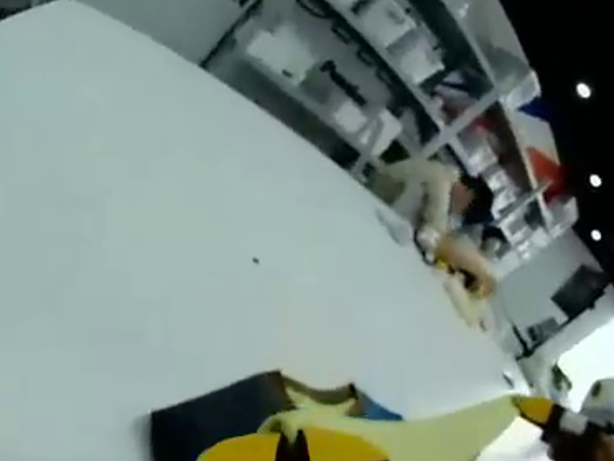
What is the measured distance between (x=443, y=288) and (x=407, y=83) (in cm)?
145.8

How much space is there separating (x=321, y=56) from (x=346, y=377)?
249.4 centimetres

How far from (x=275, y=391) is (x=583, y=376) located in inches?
226.78

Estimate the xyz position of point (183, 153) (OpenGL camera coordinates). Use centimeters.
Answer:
(-16.4, 10.6, -44.5)

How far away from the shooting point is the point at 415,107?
9.399 ft

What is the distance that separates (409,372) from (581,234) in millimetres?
6391

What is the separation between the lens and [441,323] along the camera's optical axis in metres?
0.84

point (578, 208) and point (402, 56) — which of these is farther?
point (578, 208)

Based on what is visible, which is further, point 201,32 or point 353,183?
point 201,32

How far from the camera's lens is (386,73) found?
259.7cm

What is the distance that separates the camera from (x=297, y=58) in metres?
2.00

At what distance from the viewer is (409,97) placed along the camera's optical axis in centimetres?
278.5

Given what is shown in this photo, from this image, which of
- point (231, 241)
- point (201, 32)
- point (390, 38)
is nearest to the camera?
point (231, 241)

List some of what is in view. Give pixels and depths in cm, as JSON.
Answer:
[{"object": "white table", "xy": [4, 239], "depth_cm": 18.1}, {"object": "dark panel", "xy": [198, 423], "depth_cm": 20.4}]

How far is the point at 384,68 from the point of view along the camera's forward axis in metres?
2.54

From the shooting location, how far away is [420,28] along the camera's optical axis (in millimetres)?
2363

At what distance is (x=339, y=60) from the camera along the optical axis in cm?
245.0

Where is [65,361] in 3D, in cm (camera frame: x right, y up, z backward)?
(-15.1, -7.7, -16.9)
